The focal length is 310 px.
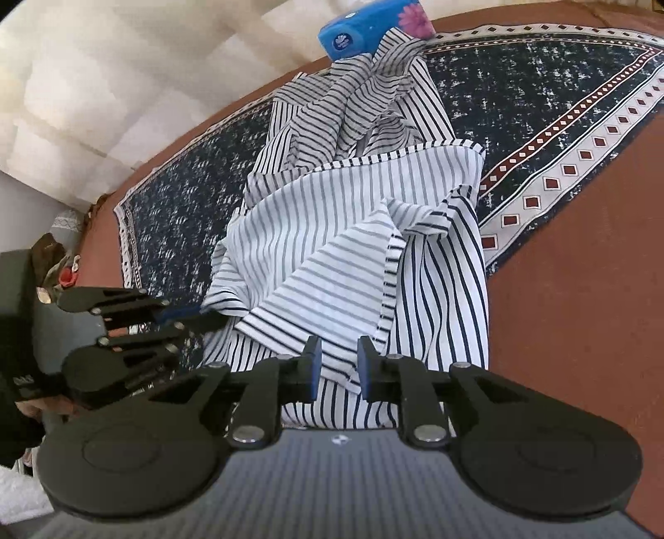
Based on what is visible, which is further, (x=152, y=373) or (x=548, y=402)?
(x=152, y=373)

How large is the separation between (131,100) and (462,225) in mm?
640

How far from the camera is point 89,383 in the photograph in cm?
14.0

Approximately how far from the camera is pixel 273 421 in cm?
6.3

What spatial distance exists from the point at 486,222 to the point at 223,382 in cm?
17.0

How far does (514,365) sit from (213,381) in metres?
0.143

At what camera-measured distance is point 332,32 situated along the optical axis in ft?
0.821

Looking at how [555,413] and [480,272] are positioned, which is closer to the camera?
[555,413]

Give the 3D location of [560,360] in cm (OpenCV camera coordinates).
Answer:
(11.6, 4.1, 12.8)

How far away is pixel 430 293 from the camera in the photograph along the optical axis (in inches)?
6.94

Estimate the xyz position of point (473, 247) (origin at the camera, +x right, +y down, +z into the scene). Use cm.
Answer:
(7.8, -2.0, 16.8)

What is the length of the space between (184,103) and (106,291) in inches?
16.96

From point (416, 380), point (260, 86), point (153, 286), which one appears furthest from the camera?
point (260, 86)

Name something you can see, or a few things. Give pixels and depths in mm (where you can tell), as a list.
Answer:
- striped shirt [352,248]
- dark patterned rug [174,215]
- blue tissue pack [357,29]: 245 mm

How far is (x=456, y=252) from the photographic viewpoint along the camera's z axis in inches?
6.81

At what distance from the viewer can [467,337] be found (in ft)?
0.512

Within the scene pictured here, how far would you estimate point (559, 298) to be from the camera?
140 millimetres

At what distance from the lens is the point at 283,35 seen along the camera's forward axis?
341mm
